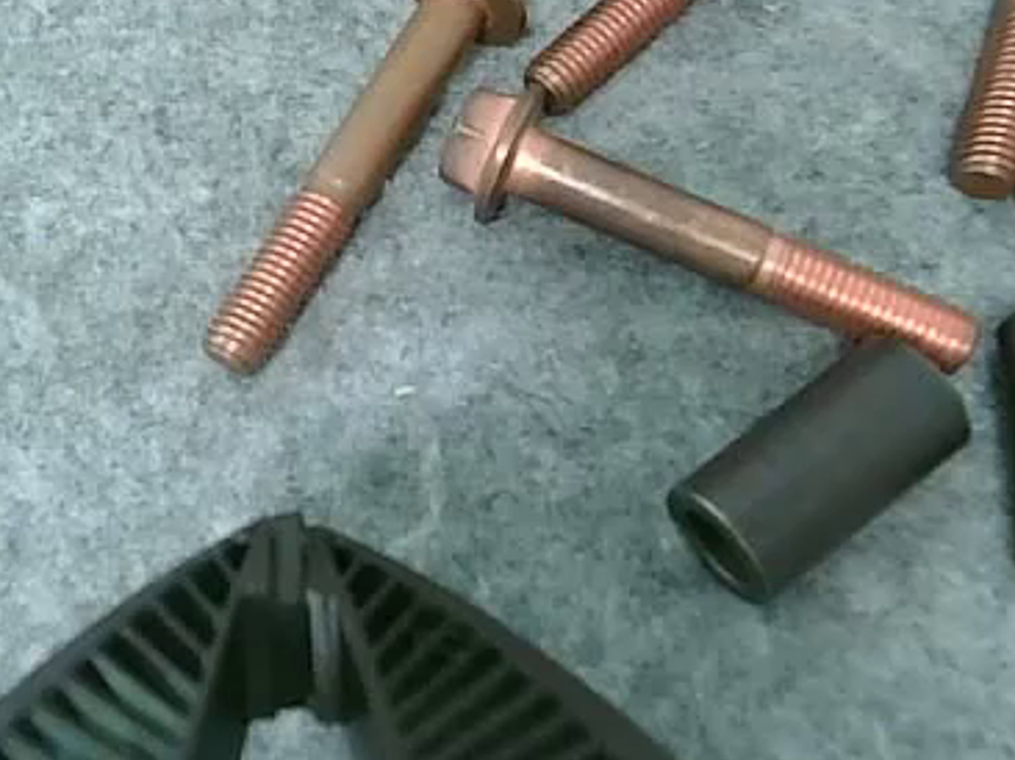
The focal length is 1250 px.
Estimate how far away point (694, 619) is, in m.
0.159
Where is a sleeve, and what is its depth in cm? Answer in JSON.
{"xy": [819, 470], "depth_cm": 15.0}
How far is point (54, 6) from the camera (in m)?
0.204
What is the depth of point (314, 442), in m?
0.172
